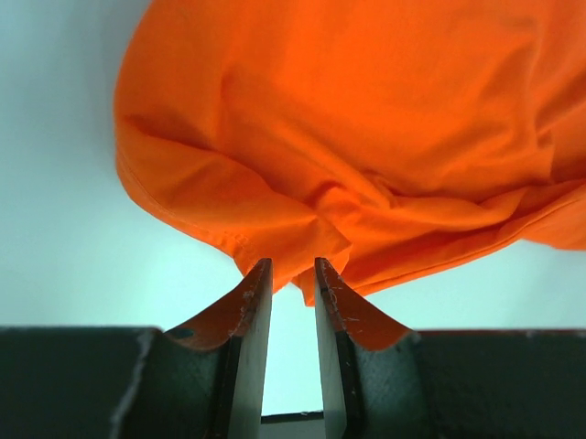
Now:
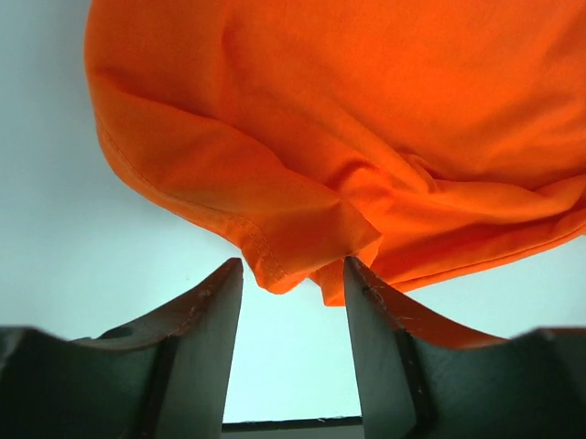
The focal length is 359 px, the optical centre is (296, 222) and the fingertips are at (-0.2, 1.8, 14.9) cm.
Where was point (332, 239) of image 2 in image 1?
[310, 248]
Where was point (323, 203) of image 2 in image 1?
[303, 218]
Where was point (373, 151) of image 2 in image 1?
[343, 174]
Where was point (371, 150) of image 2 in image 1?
[341, 173]
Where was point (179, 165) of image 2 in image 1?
[185, 190]
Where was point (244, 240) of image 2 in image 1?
[236, 251]
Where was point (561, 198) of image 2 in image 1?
[501, 209]
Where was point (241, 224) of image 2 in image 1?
[234, 237]
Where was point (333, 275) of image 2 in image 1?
[313, 278]
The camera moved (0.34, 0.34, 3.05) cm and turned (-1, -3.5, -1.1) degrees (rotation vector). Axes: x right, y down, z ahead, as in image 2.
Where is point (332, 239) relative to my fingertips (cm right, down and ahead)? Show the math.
Same point in image 1: (310, 248)
Lens distortion: small
Corrected for the turn = (310, 248) rotated by (1, 3.5, 1.1) degrees = (332, 242)
Shift in y = 242 - 239 = 3 px, too small to triangulate
Depth by eye: about 14.7 cm
Right of the camera = (x - centre x) * depth / focal length = (332 - 296) * 14.7 / 359 = 1.5 cm
Down from the camera = (y - centre y) * depth / focal length = (239 - 222) * 14.7 / 359 = 0.7 cm
From the fingertips = (right, down, depth) - fingertips = (1.5, 0.7, 14.7) - (-0.2, 1.8, 14.9) = (1.7, -1.1, -0.2) cm
Is that point where the fingertips would close? maybe
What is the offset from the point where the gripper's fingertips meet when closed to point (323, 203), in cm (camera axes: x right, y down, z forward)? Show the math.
Same point in image 1: (303, 218)
Lens distortion: small
Corrected for the turn = (303, 218) rotated by (1, 3.5, 1.1) degrees = (325, 212)
Shift in y = 212 - 203 = 9 px, too small to triangulate
Depth by eye: about 14.7 cm
Right of the camera = (x - centre x) * depth / focal length = (323 - 296) * 14.7 / 359 = 1.1 cm
Down from the camera = (y - centre y) * depth / focal length = (203 - 222) * 14.7 / 359 = -0.8 cm
From the fingertips = (right, down, depth) - fingertips = (1.1, -0.8, 14.7) - (-0.2, 1.8, 14.9) = (1.3, -2.6, -0.2) cm
Is that point where the fingertips would close? no
